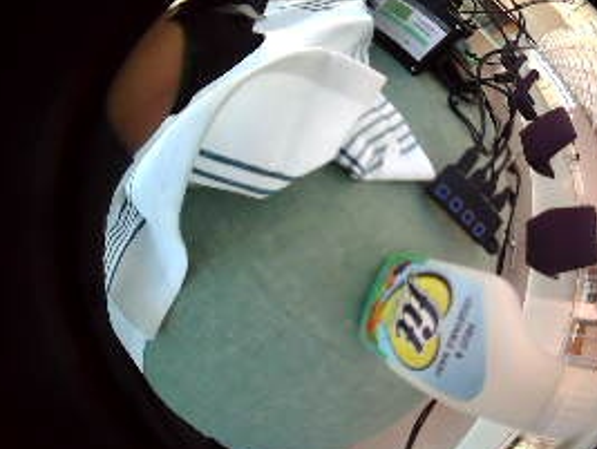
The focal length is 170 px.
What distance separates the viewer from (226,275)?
0.418 feet

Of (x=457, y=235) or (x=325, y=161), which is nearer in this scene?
(x=325, y=161)

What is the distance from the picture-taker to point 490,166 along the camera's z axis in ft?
0.326

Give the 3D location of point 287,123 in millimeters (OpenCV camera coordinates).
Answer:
(-7, -47, 73)

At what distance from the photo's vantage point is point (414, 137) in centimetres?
13.6

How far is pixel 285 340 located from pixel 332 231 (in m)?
0.099

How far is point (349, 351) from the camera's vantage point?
12.4cm

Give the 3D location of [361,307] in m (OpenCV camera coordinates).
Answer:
(0.048, 0.070, 0.126)

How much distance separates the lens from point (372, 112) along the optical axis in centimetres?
10.9

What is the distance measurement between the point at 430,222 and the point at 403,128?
0.094 meters

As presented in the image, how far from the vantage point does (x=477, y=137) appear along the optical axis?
0.130 m

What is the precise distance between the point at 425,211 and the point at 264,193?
14.5cm

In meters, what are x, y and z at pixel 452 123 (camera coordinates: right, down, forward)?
(0.199, -0.141, 0.140)

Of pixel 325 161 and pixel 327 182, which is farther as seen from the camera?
pixel 327 182

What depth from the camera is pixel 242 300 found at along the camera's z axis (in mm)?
126

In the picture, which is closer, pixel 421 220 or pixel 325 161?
pixel 325 161

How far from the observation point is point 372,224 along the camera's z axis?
13.0 centimetres

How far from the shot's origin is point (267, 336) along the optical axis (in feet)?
0.410

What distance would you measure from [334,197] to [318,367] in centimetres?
15.0

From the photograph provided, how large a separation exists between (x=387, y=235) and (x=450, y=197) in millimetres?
76

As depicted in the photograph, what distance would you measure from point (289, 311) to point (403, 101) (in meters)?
0.244
